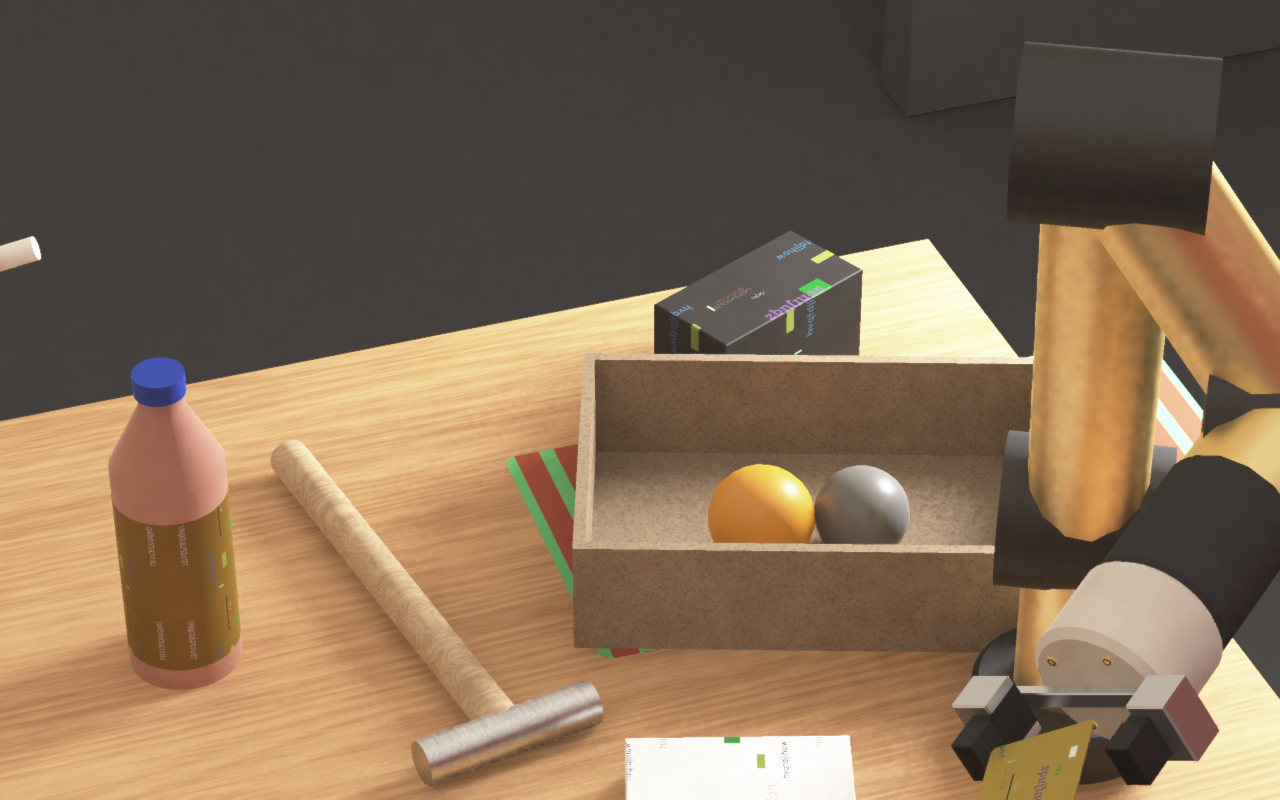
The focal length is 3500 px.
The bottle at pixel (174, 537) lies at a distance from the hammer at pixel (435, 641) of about 0.6 feet.
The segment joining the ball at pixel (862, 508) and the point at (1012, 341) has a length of 5.7 feet.
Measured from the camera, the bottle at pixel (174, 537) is 6.5 feet away.
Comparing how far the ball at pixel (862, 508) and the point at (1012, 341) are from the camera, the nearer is the ball at pixel (862, 508).
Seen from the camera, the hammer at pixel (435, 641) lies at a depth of 6.7 feet.
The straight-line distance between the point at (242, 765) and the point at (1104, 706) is 2.0 feet.
